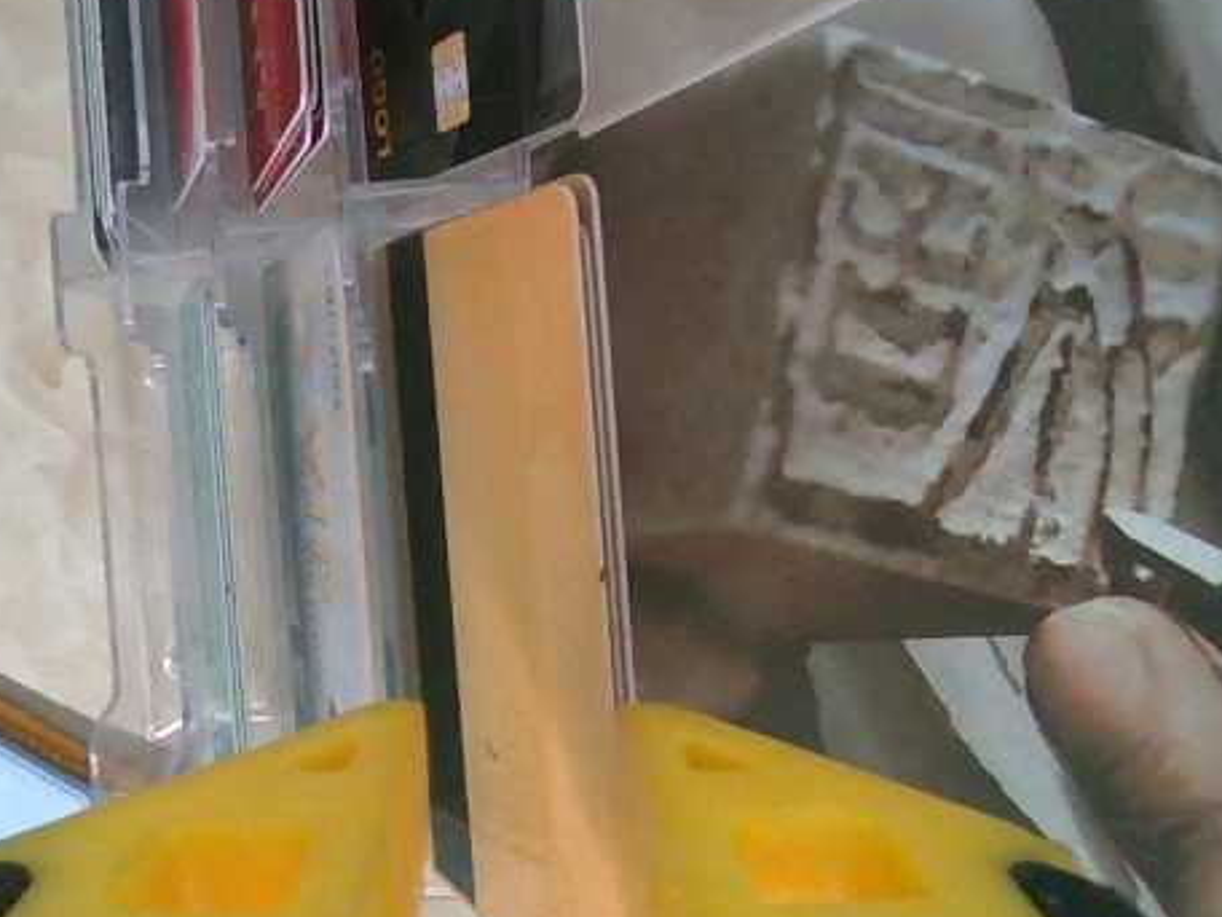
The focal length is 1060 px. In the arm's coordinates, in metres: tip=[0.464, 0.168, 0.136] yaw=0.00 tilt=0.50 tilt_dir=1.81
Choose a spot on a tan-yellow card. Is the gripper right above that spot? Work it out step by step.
Tan-yellow card: pixel (529, 510)
Going straight down, the gripper lands at: (538, 709)
Gap right in the picture ≈ -0.001 m
Gap up in the picture ≈ 0.020 m
Picture right, in the arm's axes = (cos(yaw), sin(yaw)) = (cos(0.00), sin(0.00)) = (1.000, 0.000)
Picture up, in the arm's axes = (-sin(yaw), cos(yaw)) = (0.000, 1.000)
Move = gap right * picture right + gap up * picture up = -0.001 * (1.000, 0.000) + 0.020 * (0.000, 1.000) = (-0.001, 0.020) m
Target = tip + move = (0.464, 0.168) + (-0.001, 0.020) = (0.463, 0.188) m
Length of the move = sqrt((-0.001)^2 + 0.020^2) = 0.02002 m
Lined up (within 0.02 m)? 0.02002 >= 0.02, so no
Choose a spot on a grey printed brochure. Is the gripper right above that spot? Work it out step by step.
Grey printed brochure: pixel (944, 376)
Going straight down, the gripper lands at: (538, 709)
Gap right in the picture ≈ 0.059 m
Gap up in the picture ≈ 0.035 m
Picture right, in the arm's axes = (cos(yaw), sin(yaw)) = (cos(0.00), sin(0.00)) = (1.000, 0.000)
Picture up, in the arm's axes = (-sin(yaw), cos(yaw)) = (0.000, 1.000)
Move = gap right * picture right + gap up * picture up = 0.059 * (1.000, 0.000) + 0.035 * (0.000, 1.000) = (0.059, 0.035) m
Target = tip + move = (0.464, 0.168) + (0.059, 0.035) = (0.523, 0.203) m
Length of the move = sqrt(0.059^2 + 0.035^2) = 0.069 m
Lined up (within 0.02 m)? 0.069 >= 0.02, so no
